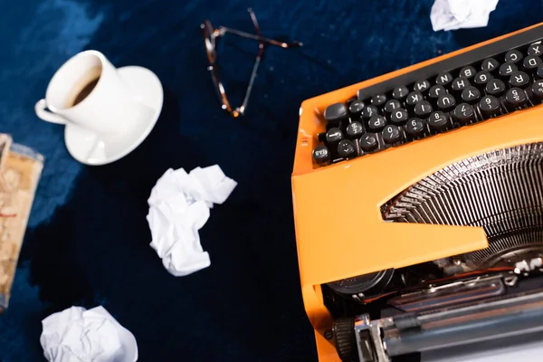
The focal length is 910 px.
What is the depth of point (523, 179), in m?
0.767
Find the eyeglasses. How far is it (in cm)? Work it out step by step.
Position in the image: (214, 63)
Opposite edges: (224, 109), (249, 9)
Apparent size = sqrt((249 - 224)^2 + (109 - 9)^2) = 103 px
Actual size: about 11.4 cm
Depth = focal length * actual size / apparent size = 910 * 11.4 / 103 = 100.7 cm
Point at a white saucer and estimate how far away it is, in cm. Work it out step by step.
Position in the image: (128, 139)
Opposite edges: (80, 162), (159, 80)
Apparent size = sqrt((159 - 80)^2 + (162 - 80)^2) = 114 px
Actual size: about 12.3 cm
Depth = focal length * actual size / apparent size = 910 * 12.3 / 114 = 98.2 cm
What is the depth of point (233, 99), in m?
1.008
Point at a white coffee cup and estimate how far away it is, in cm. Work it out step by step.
Position in the image: (92, 103)
Opposite edges: (47, 86), (146, 110)
Apparent size = sqrt((146 - 47)^2 + (110 - 86)^2) = 102 px
Actual size: about 10.6 cm
Depth = focal length * actual size / apparent size = 910 * 10.6 / 102 = 94.6 cm
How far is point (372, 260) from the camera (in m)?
0.747
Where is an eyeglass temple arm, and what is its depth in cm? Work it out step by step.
Position in the image: (261, 38)
Opposite edges: (219, 29), (301, 45)
Apparent size = sqrt((301 - 219)^2 + (45 - 29)^2) = 84 px
Actual size: about 9.5 cm
Depth = focal length * actual size / apparent size = 910 * 9.5 / 84 = 102.9 cm
